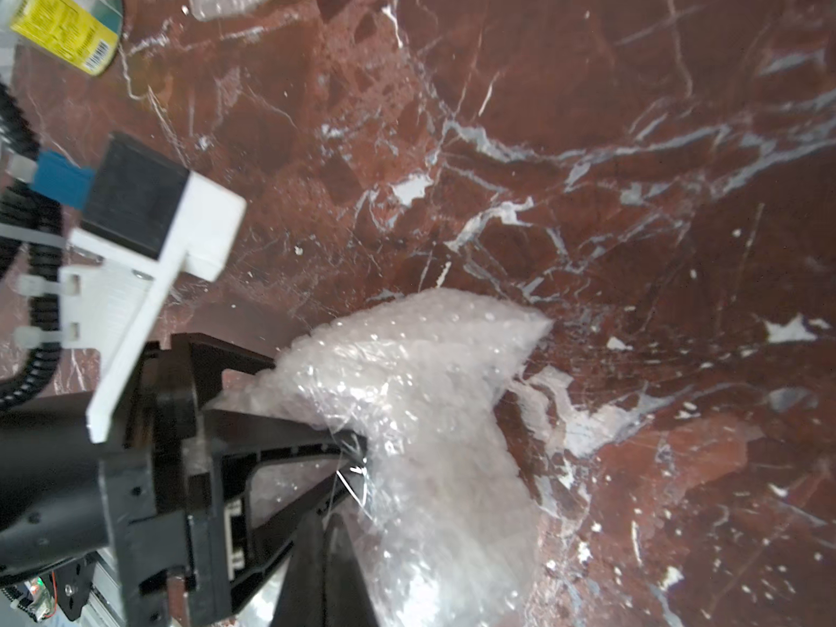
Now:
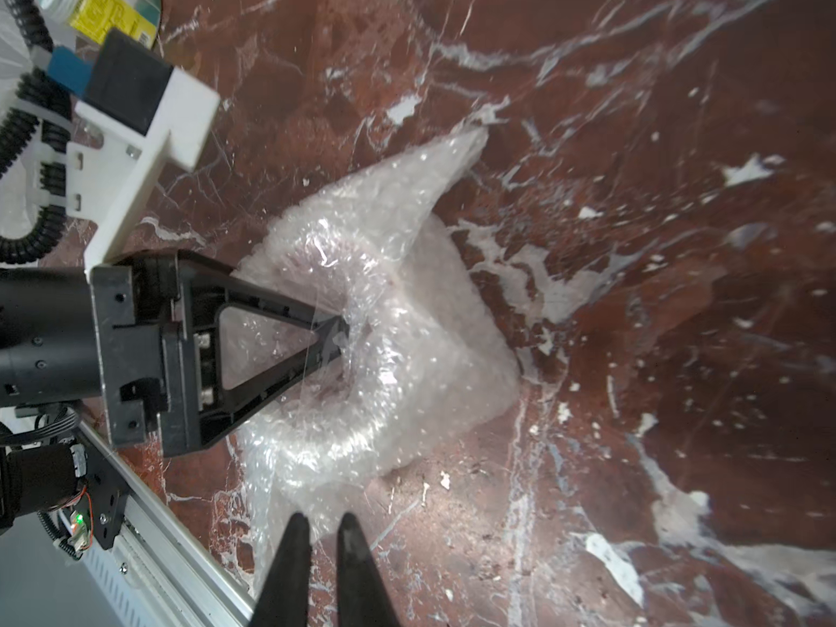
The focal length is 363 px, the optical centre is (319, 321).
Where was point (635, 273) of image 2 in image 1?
[665, 419]
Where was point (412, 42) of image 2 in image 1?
[422, 113]
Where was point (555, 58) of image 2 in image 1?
[585, 164]
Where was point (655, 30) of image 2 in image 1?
[698, 156]
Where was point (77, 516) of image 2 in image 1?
[38, 579]
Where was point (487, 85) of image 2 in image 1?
[508, 180]
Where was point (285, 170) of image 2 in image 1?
[275, 233]
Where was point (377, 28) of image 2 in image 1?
[382, 88]
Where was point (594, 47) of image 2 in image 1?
[630, 161]
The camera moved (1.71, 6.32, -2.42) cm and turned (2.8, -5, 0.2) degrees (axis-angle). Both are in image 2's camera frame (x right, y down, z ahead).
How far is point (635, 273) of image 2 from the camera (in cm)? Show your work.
Same point in image 1: (665, 419)
Lens distortion: small
With the camera's turn undone = (665, 419) rotated by (-2.8, 5, -0.2) degrees = (738, 447)
Disparity in y = 447 - 273 = 174 px
Pixels from centre = 447 - 321 = 126 px
Depth = (focal length × move down - pixels from centre × move ahead) / disparity = (363 × 6.32 - 126 × (-2.42)) / 174 = (2294.16 - (-304.92)) / 174 = 2599.08 / 174 = 14.9 cm
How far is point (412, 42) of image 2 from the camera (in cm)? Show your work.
Same point in image 1: (422, 113)
Lens distortion: small, but non-square pixels can throw off triangulation
Depth ≈ 22.3 cm
